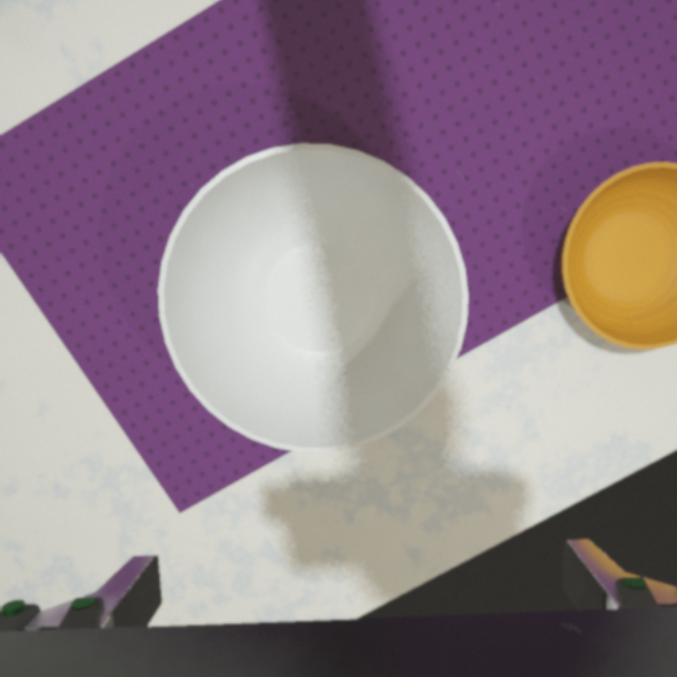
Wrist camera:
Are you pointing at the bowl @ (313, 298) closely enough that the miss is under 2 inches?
No.

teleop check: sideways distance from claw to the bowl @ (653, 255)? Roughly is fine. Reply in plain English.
8 inches to the right to line up with the bowl @ (653, 255).

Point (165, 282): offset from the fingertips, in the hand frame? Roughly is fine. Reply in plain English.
To get to point (165, 282): 5 inches to the left, 3 inches up and 8 inches forward.

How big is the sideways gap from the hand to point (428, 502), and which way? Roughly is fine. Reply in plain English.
It's 2 inches to the right.

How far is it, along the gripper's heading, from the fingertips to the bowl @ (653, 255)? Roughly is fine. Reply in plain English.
Looks like 10 inches.

